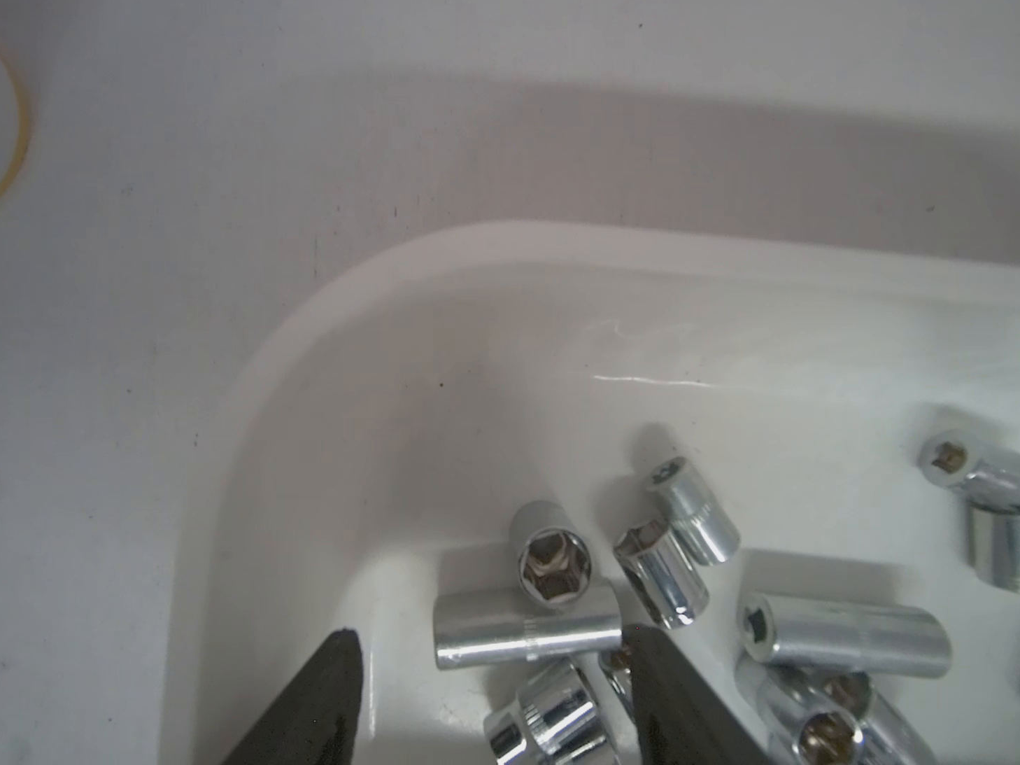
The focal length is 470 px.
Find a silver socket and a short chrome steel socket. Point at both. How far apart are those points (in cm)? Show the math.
Silver socket: pixel (794, 632), depth ≈ 12.7 cm
Short chrome steel socket: pixel (967, 465), depth ≈ 13.2 cm
Difference across the image ≈ 6.7 cm
Depth difference = 13.2 - 12.7 = 0.5 cm
Straight-line distance = sqrt(difference across the image^2 + depth difference^2) = sqrt(6.7^2 + 0.5^2) = 6.7 cm
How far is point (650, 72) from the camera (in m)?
0.14
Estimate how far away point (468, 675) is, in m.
0.14
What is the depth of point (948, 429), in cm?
13.5
